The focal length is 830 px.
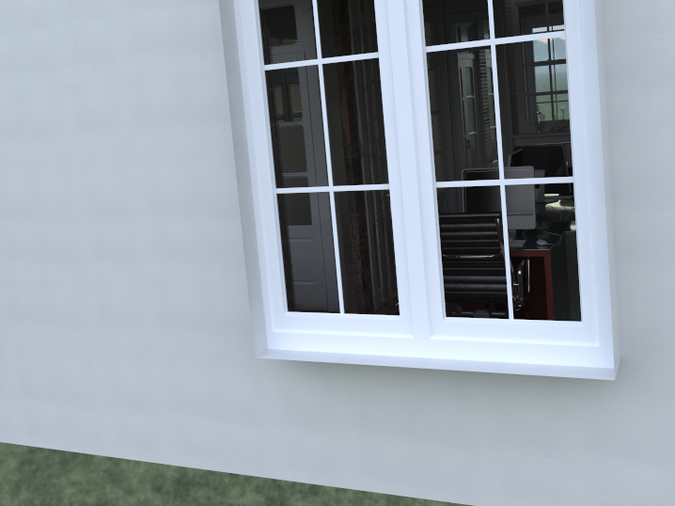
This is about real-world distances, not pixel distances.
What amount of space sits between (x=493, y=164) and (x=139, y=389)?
24.7 ft

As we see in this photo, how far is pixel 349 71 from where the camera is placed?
6.39 m

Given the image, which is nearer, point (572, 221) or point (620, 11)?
point (620, 11)

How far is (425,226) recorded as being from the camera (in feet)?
11.3

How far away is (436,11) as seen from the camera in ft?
28.4

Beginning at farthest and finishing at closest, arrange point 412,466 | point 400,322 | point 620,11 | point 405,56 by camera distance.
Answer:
point 412,466, point 400,322, point 405,56, point 620,11

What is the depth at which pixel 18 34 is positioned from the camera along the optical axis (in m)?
4.21

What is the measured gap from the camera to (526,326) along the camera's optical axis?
336cm

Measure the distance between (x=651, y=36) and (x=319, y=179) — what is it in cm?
402

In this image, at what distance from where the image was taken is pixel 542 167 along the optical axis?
713 centimetres

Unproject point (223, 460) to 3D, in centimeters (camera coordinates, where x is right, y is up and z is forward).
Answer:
(-57, -103, 424)

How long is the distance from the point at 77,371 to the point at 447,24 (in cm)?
586

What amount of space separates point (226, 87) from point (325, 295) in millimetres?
3496

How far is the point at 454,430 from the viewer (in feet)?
12.2

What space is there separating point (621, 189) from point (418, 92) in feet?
2.83

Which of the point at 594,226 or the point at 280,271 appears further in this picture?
the point at 280,271

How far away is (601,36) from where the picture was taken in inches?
120

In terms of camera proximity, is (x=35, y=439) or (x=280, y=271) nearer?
(x=280, y=271)

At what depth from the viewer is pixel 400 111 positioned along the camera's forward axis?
336 centimetres

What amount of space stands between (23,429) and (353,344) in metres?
2.25

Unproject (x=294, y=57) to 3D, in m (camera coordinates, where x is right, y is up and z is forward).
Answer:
(-0.35, 1.60, 6.74)

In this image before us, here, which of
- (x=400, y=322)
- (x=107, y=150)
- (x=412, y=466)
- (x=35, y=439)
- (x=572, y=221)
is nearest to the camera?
(x=400, y=322)

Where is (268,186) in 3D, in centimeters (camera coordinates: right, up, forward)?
(-31, 29, 368)
